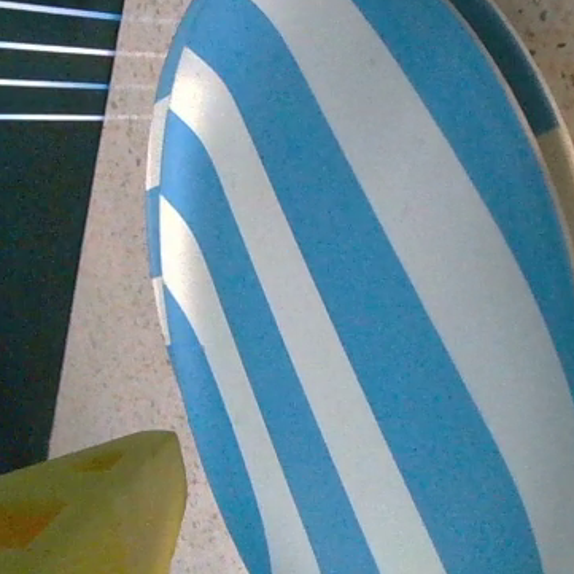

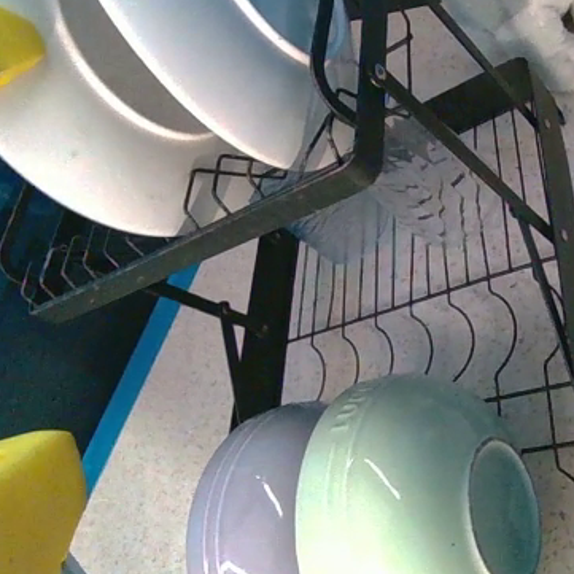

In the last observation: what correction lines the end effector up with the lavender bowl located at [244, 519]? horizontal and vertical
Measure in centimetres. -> Adjust 7.2 cm to the left and 19.9 cm down.
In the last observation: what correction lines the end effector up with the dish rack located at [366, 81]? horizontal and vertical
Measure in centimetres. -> Move the gripper 0.8 cm to the left and 1.1 cm up.
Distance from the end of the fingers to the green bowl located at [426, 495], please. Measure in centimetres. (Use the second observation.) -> 20.0 cm.
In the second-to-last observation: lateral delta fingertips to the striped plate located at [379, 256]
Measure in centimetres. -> It comes to 0.2 cm to the left.
